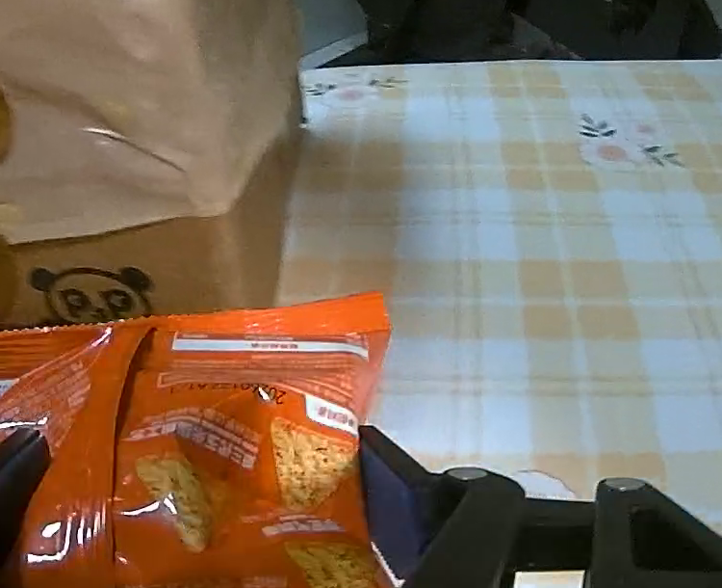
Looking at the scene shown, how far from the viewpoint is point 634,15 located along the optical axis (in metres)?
1.035

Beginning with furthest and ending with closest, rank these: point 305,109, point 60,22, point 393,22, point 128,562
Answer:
1. point 393,22
2. point 305,109
3. point 60,22
4. point 128,562

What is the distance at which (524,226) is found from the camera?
336 millimetres

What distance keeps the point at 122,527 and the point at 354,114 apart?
35.9cm

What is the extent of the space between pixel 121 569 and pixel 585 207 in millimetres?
298

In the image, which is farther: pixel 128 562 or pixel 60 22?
pixel 60 22

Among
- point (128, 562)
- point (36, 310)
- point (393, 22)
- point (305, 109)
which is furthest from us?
point (393, 22)

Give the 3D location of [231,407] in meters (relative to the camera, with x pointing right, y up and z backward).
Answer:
(-0.022, -0.020, -0.121)

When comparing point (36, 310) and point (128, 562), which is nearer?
point (128, 562)

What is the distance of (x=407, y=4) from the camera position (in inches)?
53.77

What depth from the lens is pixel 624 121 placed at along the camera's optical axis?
0.405 m

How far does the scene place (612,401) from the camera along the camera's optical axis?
256 millimetres

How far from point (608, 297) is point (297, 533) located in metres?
0.222

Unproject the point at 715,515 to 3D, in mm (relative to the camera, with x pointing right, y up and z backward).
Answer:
(125, -74, -216)

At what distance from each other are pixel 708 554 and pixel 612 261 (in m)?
0.252

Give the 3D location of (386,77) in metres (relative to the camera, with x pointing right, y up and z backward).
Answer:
(0.021, 0.143, -0.468)

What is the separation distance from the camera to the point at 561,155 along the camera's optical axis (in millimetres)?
380

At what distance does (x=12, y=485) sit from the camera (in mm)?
97

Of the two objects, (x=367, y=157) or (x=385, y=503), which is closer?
(x=385, y=503)

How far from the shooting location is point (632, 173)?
1.195 feet

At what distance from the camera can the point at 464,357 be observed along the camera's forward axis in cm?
27.9

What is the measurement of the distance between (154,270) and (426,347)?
0.113 metres

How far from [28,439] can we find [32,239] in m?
0.124
